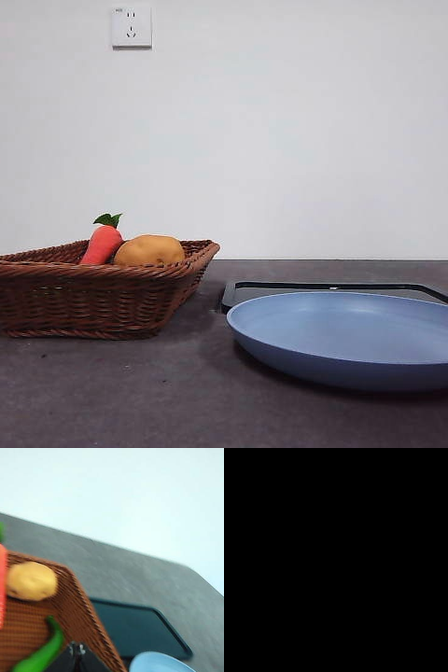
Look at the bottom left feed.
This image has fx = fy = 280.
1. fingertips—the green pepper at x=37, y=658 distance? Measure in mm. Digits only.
220
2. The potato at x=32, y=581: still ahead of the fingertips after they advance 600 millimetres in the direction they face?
No.
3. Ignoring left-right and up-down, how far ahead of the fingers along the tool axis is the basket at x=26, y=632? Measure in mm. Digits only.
255
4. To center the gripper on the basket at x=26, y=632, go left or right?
left
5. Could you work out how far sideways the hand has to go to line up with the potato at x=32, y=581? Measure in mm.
71 left
